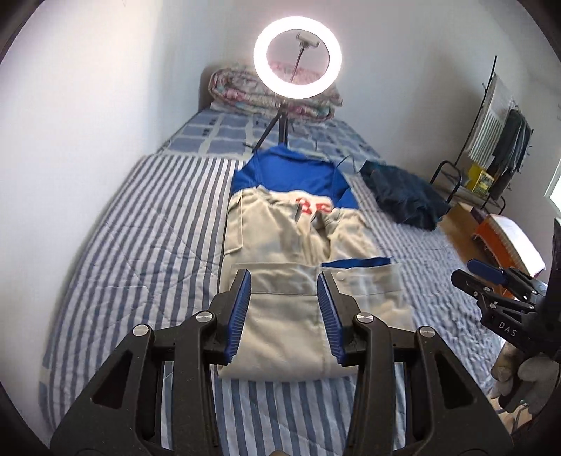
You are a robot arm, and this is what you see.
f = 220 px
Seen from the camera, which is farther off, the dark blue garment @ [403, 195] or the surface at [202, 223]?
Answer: the dark blue garment @ [403, 195]
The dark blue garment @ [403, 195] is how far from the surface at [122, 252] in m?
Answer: 0.712m
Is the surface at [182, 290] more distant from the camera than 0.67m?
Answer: nope
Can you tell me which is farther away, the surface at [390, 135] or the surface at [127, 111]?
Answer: the surface at [390, 135]
